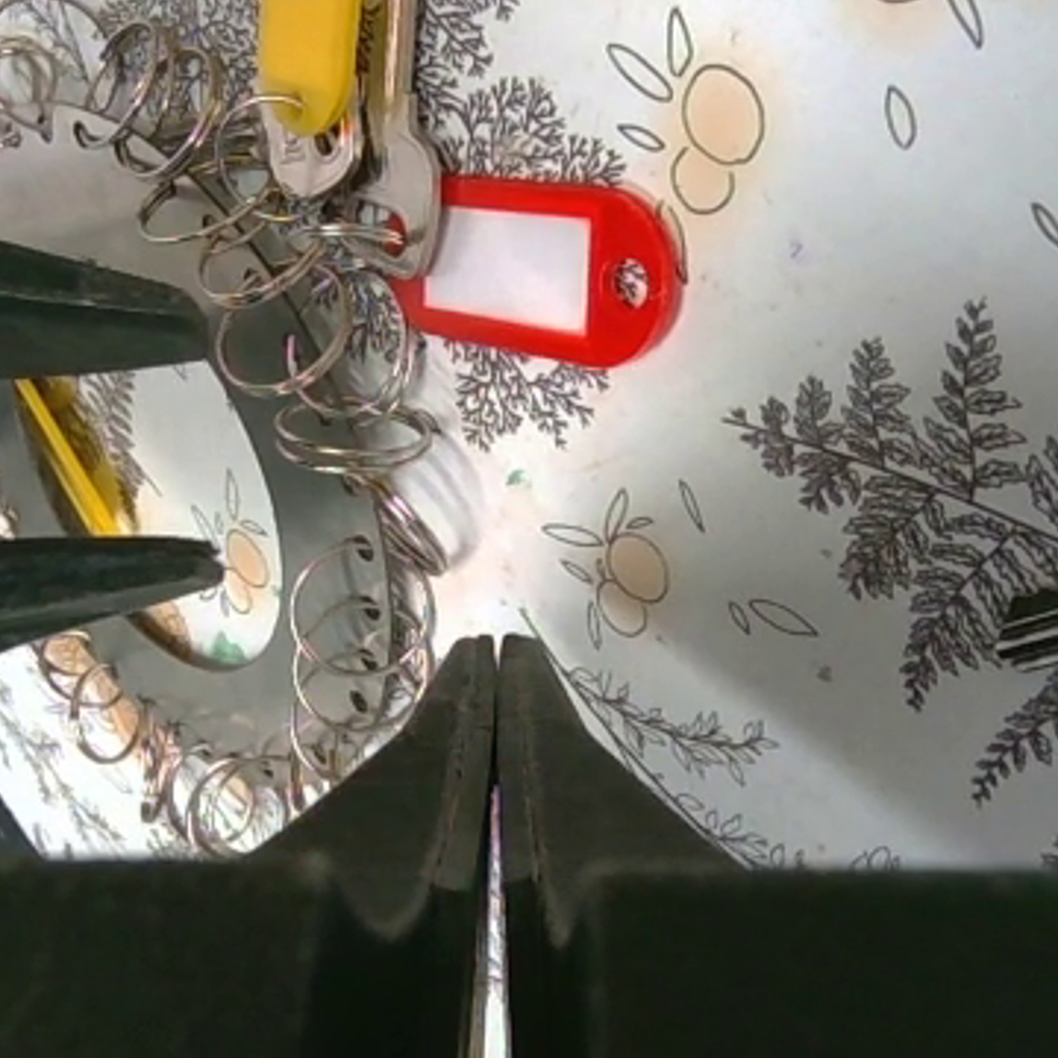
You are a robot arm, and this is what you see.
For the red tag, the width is 2.2 centimeters.
